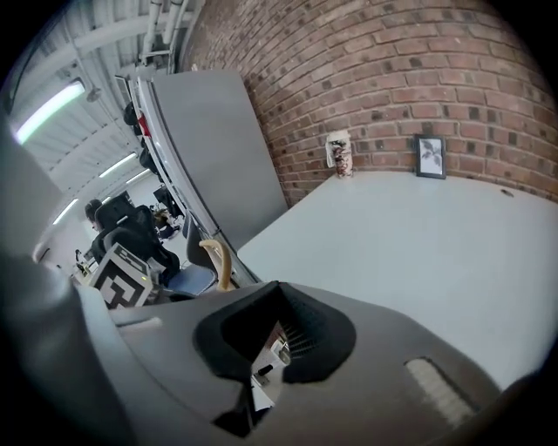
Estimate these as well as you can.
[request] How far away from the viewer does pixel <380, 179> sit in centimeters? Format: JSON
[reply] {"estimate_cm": 40.1}
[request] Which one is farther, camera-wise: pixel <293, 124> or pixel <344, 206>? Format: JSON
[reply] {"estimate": "pixel <293, 124>"}
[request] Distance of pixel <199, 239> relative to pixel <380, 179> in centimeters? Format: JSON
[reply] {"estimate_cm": 85.2}
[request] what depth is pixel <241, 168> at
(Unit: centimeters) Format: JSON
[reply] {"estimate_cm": 66.2}
